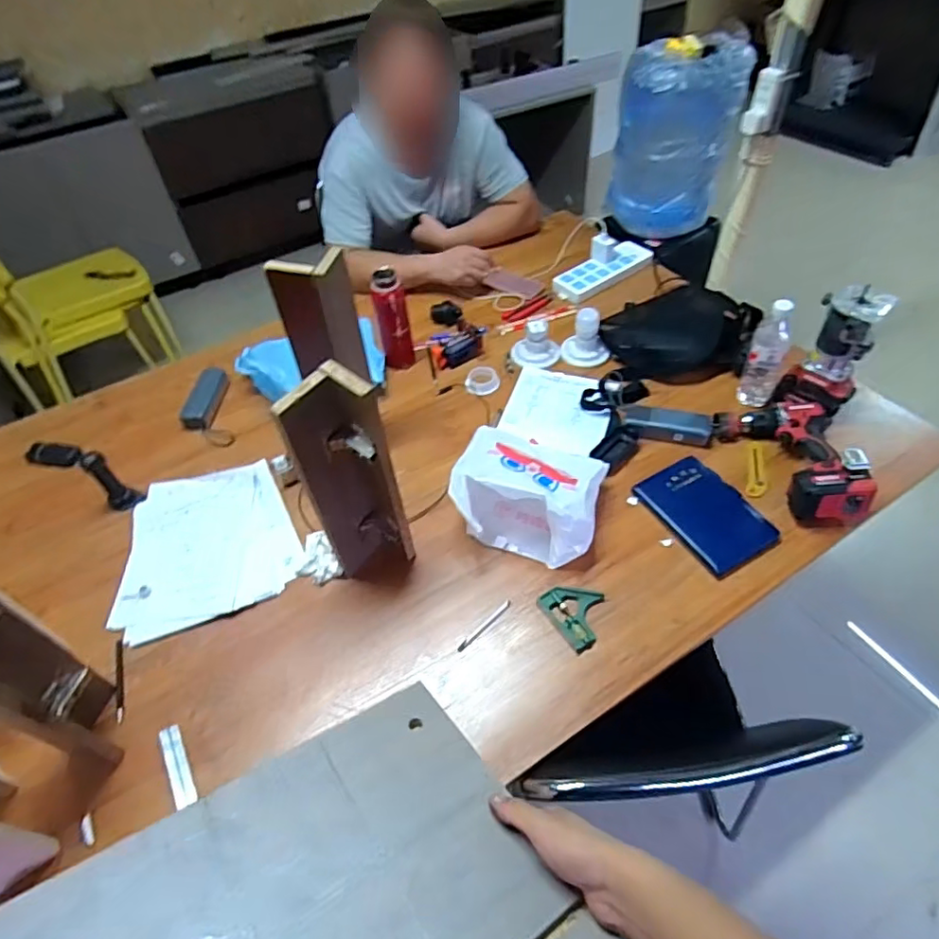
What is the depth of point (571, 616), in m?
0.905
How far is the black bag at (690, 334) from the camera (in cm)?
130.1
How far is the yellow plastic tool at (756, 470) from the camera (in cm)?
109.1
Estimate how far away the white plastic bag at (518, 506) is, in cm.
101.4
